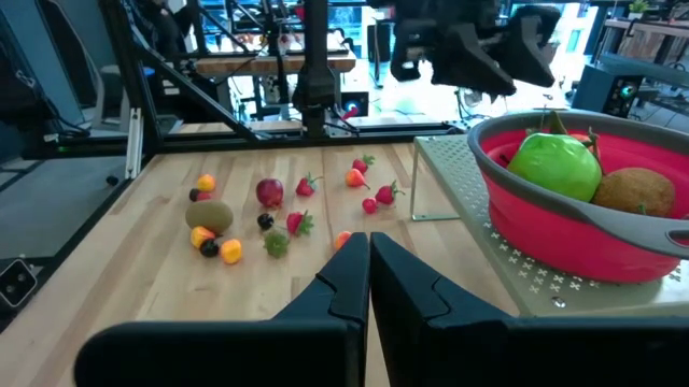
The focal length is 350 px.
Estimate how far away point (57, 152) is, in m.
0.766
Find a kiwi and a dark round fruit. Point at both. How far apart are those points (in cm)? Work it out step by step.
Kiwi: at (209, 213), depth ≈ 51.4 cm
Dark round fruit: at (266, 220), depth ≈ 53.3 cm
Offset in the image plane ≈ 8.1 cm
Depth offset = 53.3 − 51.4 = 1.9 cm
Straight-line distance = √(offset in the image plane² + depth offset²) = √(8.1² + 1.9²) = 8.3 cm
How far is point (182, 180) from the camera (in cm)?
67.9
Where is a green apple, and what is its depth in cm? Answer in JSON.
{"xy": [553, 161], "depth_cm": 27.2}
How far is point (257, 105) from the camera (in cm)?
270.1
